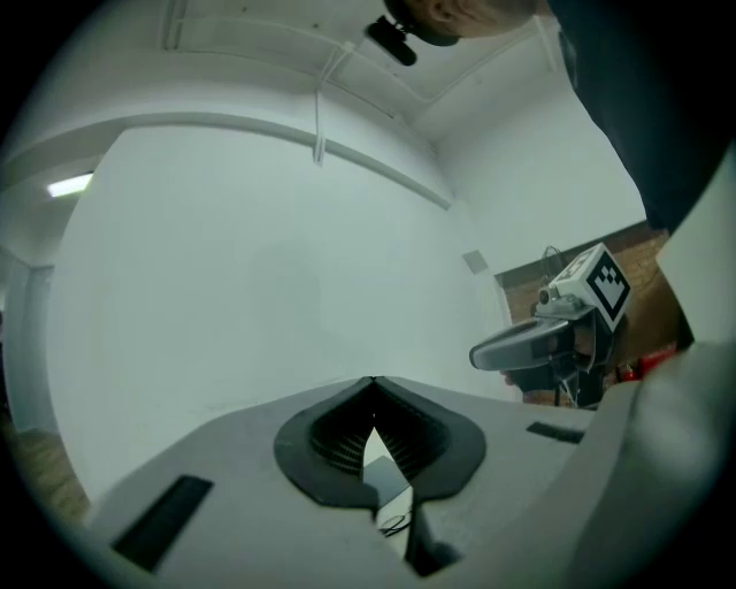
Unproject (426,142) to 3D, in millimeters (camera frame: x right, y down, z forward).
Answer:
(693, -1839, 1677)

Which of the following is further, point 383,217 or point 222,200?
point 383,217

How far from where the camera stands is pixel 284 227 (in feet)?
1.859

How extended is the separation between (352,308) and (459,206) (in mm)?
1520

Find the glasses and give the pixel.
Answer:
[396,524]

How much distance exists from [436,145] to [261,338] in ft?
8.521

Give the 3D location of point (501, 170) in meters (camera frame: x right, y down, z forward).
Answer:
(1.249, -1.144, 1.197)

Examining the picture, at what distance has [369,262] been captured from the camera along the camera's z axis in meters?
0.752

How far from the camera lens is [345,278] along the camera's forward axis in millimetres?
661

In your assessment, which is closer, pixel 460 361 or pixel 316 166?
pixel 316 166

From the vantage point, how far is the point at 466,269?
4.461 ft

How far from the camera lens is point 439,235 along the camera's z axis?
48.56 inches

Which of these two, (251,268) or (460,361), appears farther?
(460,361)

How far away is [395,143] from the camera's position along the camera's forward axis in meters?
1.175

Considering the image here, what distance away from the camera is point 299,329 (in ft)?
1.696

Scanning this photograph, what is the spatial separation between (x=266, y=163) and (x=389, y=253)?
69.5 centimetres

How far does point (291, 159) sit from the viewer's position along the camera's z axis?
0.650 meters

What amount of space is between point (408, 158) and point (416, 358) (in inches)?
59.36
